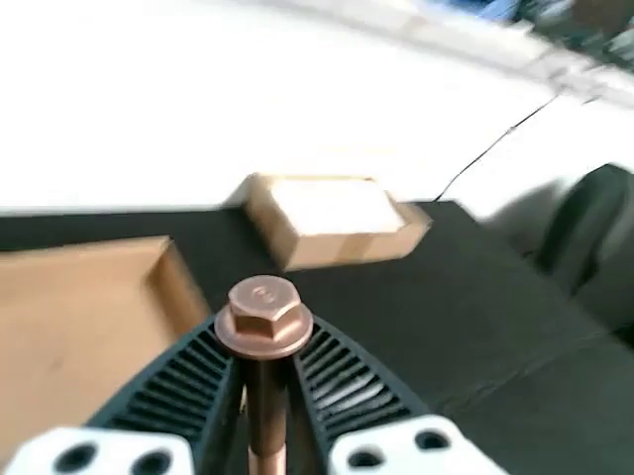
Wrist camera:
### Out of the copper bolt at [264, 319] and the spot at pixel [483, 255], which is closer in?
the copper bolt at [264, 319]

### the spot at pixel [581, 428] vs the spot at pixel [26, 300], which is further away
the spot at pixel [581, 428]

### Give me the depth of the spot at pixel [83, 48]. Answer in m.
roughly 0.333 meters

